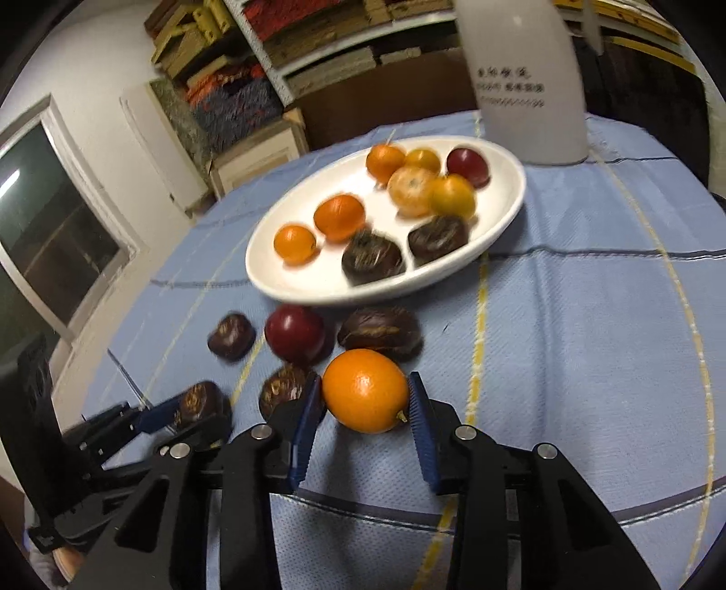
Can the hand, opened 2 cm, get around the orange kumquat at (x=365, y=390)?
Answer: No.
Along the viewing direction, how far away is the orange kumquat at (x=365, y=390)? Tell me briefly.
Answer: From the viewpoint of this photo, the orange kumquat at (x=365, y=390) is 11.2 cm away.
